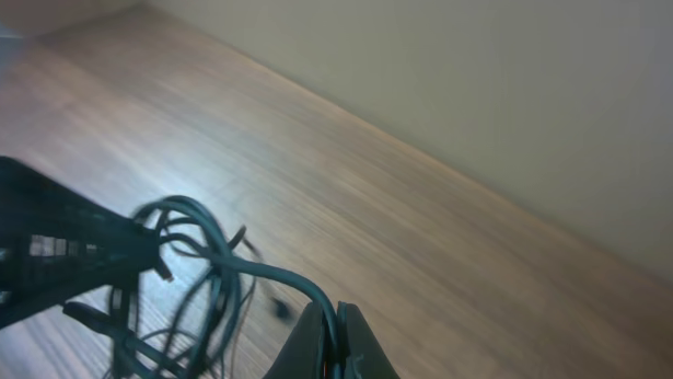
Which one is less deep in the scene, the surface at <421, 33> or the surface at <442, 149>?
The surface at <421, 33>
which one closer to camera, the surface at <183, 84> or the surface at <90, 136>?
The surface at <90, 136>
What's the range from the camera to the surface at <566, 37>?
Approximately 0.467 meters
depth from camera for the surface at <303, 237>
Approximately 0.554 meters
